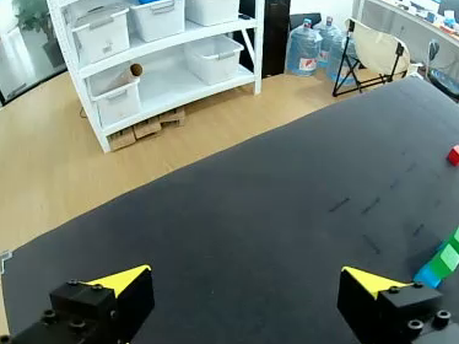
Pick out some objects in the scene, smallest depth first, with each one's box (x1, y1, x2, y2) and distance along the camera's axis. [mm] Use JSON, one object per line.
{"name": "blue cube", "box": [414, 264, 441, 289], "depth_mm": 264}
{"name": "white plastic bin", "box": [72, 4, 130, 63], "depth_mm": 967}
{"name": "white storage shelf", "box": [80, 18, 256, 79], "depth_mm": 1124}
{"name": "white plastic bin", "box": [91, 79, 141, 127], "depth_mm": 1301}
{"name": "beige folding chair", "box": [333, 18, 410, 97], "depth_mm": 1310}
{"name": "white plastic bin", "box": [184, 36, 243, 85], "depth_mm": 1483}
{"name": "white storage shelf", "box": [103, 65, 255, 136], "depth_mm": 1553}
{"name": "large water bottle", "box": [326, 36, 357, 86], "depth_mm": 1766}
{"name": "large water bottle", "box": [314, 16, 344, 68], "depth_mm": 1786}
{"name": "large water bottle", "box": [286, 18, 322, 76], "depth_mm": 1788}

